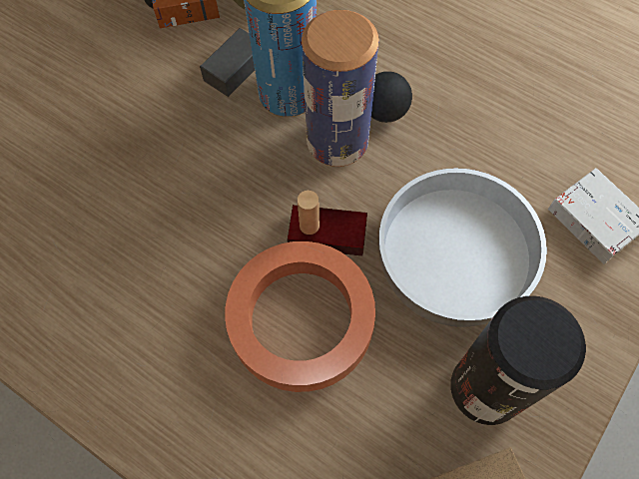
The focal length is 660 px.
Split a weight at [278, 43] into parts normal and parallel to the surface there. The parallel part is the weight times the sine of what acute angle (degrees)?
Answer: around 90°
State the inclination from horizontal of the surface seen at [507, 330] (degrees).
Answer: around 0°
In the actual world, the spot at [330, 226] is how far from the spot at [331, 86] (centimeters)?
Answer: around 11.4 cm
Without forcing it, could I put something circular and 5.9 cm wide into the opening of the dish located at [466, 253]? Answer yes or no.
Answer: yes
